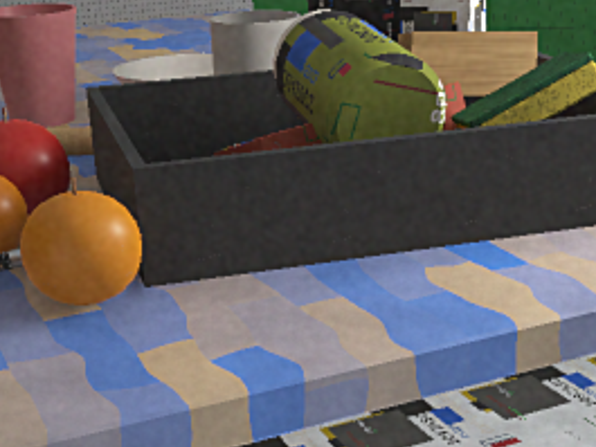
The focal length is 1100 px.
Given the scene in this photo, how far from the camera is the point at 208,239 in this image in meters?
0.676

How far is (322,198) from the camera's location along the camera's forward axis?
0.689 metres

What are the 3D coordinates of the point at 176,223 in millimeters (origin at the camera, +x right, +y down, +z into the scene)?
(-74, 0, 667)

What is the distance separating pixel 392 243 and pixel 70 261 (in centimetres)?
21.2

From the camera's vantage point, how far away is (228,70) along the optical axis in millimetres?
1024

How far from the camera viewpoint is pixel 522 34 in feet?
2.938

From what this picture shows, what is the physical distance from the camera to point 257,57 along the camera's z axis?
1011 mm

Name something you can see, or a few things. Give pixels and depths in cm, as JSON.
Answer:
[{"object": "jar", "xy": [354, 79], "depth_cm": 72.3}, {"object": "sponge", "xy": [536, 93], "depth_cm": 77.4}, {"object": "block", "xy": [475, 57], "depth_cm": 89.0}, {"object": "cup", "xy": [34, 59], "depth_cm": 106.3}]

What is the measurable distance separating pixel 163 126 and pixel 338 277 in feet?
0.943

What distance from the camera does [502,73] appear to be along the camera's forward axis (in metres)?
0.896

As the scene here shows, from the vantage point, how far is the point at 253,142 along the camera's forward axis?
75.9 centimetres

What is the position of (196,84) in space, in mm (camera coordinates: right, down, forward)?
(-82, -112, 904)

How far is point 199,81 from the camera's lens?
0.904 metres
